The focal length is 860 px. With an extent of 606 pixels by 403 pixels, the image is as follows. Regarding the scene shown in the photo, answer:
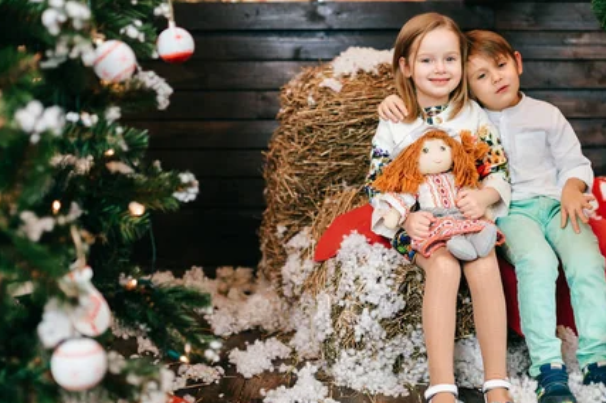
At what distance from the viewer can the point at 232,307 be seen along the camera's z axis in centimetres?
351

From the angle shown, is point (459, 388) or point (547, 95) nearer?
point (459, 388)

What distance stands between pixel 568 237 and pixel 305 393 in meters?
0.91

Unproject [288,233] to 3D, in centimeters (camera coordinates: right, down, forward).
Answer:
(-5, 12, 335)

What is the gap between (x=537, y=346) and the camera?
2.44 metres

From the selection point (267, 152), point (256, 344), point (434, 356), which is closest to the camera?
point (434, 356)

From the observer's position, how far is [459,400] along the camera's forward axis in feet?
8.17

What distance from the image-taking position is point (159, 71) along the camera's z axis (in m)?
4.16

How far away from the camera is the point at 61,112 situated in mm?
1542

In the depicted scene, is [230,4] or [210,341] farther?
[230,4]

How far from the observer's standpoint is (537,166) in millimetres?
2767

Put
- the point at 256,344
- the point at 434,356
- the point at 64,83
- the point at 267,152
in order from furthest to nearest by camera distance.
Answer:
the point at 267,152 → the point at 256,344 → the point at 434,356 → the point at 64,83

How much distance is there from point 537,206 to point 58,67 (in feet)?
5.32

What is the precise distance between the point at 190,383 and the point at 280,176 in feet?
3.13

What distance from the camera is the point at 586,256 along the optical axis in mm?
2518

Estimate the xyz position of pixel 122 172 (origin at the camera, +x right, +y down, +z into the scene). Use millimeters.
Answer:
(-369, -60, 1774)

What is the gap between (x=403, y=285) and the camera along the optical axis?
263 cm

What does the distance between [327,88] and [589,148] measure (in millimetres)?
1632

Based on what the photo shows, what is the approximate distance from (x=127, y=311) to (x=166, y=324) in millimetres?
92

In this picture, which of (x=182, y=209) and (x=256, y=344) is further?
(x=182, y=209)

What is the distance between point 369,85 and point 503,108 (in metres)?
0.53

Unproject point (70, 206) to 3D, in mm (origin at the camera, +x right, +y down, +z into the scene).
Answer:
(-451, 10, 1682)

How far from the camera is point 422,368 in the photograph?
2.66 metres
